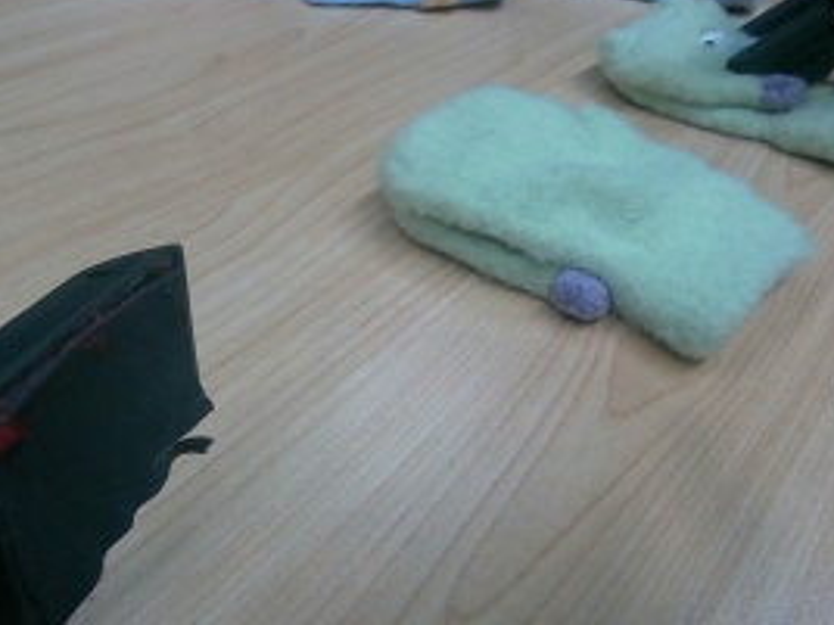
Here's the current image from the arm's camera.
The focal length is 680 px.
> Cropping away the upper part of the picture bit by bit, which of the face mitten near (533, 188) or the purple bobble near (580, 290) is the last to remain?
a. the purple bobble b. the face mitten
a. the purple bobble
> Hooking the purple bobble and towing it rightward across the picture would take it which way, away from the centre or toward the centre?
a. toward the centre b. away from the centre
b. away from the centre
> The purple bobble would end up on which side, left or right, if the picture were turned through 360°?
a. right b. left
a. right
> If arms enter from the left and right edges of the photo and the nearer arm always does the grasp, should the left arm take the green cloth near (664, 57)?
a. yes b. no
b. no
> Were the photo printed and hung upside down on a wall, which of the face mitten or the purple bobble would be seen nearer the floor?
a. the face mitten b. the purple bobble
a. the face mitten
